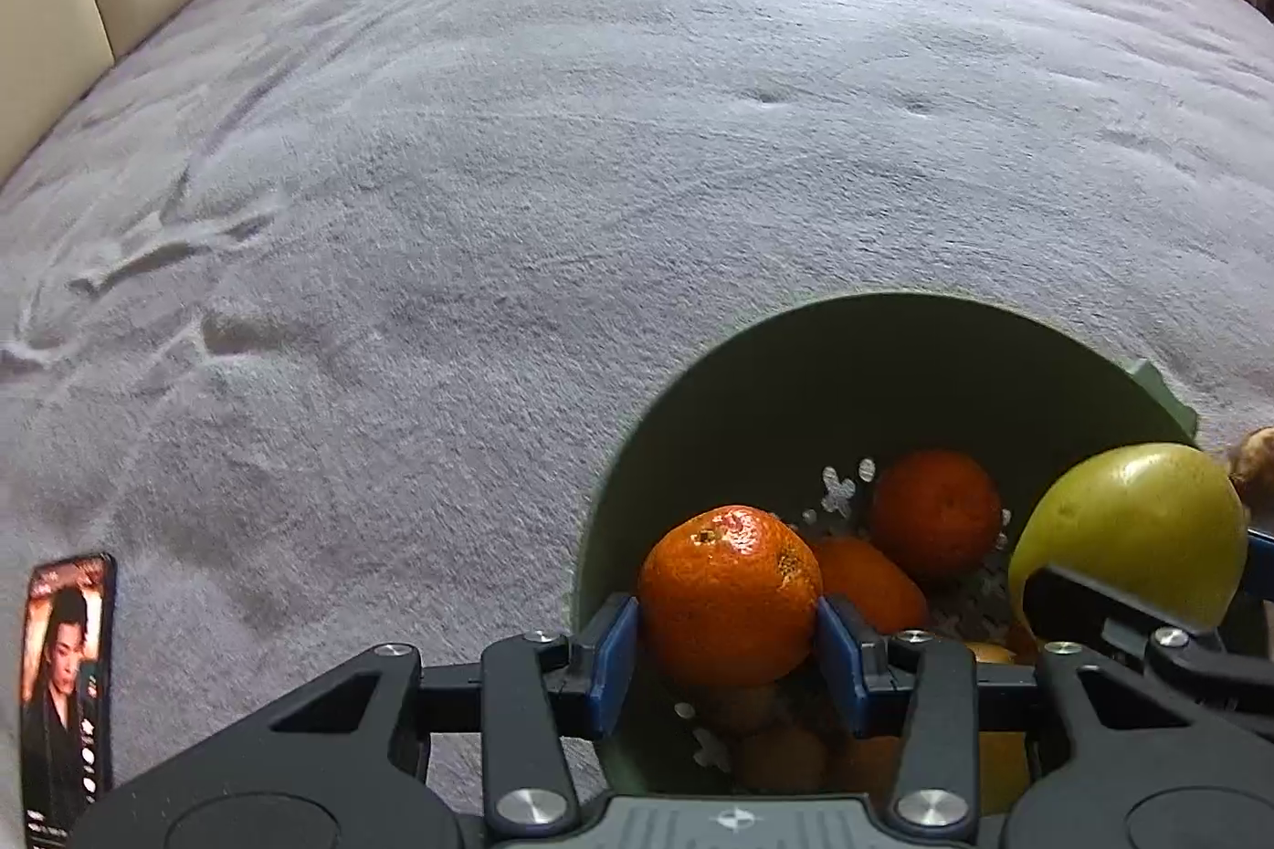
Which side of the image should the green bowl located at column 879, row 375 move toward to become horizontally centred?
left

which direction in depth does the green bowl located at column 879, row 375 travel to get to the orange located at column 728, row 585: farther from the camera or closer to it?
closer

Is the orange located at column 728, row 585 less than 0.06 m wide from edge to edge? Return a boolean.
true

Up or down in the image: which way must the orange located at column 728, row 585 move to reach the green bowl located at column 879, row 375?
up

